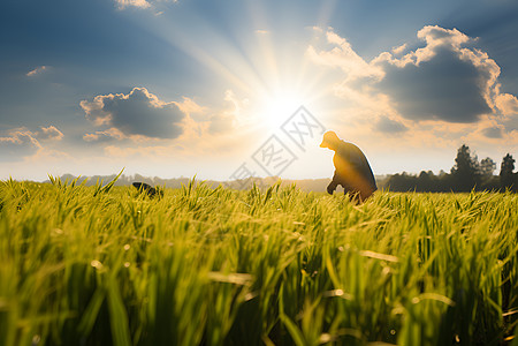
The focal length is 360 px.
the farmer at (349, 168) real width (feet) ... 1.9
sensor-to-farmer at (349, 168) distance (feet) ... 14.5
